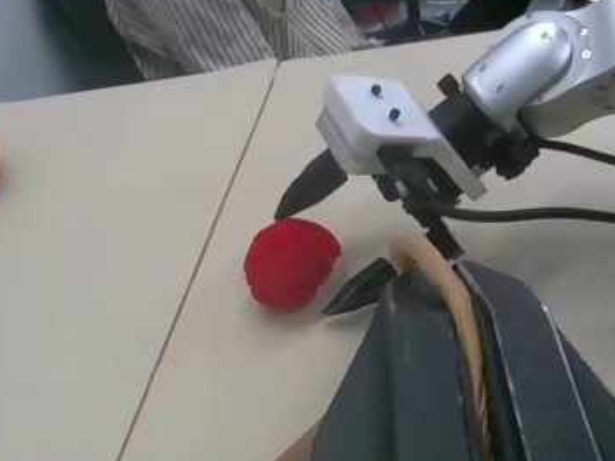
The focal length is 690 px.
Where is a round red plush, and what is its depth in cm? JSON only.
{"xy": [291, 254], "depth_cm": 41.4}
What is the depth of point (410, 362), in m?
0.067
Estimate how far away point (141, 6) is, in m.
0.894
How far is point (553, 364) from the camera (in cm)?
6.8
